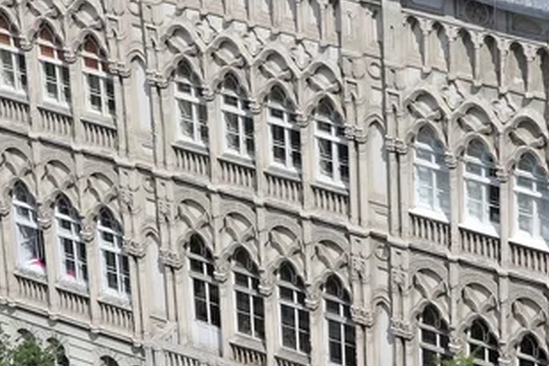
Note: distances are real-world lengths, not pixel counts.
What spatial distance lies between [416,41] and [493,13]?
2.80 meters

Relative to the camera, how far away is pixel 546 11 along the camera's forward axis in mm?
75206

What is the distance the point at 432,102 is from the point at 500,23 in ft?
10.7

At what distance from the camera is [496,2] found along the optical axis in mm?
76023

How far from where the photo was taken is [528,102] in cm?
7750

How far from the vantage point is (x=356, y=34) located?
79775 millimetres

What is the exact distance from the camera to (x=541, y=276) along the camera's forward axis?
79.3 metres

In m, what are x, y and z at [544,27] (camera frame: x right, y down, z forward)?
(6.40, -3.68, 76.20)

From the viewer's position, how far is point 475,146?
260 feet

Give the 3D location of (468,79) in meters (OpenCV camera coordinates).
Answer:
(4.72, -2.53, 78.32)

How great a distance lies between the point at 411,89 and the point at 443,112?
102 centimetres

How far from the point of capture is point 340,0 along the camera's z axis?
261ft

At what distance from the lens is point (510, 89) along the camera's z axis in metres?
77.6

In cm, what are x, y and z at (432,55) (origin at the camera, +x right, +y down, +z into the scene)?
(387, -311, 7877)

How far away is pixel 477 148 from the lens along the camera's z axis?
79.2 meters
